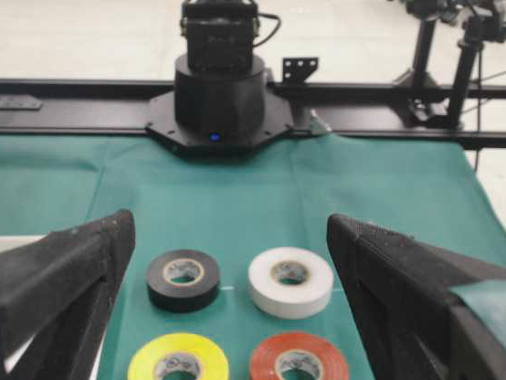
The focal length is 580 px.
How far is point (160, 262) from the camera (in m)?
0.54
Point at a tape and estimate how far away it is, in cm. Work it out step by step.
Position in the image: (172, 357)
Opposite edges: (129, 365), (227, 365)
Apparent span = 227 - 129 = 98 px
Physical span ~ 7.4 cm
Distance = focal length * physical span / apparent span = 580 * 7.4 / 98 = 43.8 cm
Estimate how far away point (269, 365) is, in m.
0.44
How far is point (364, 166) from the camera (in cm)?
74.3
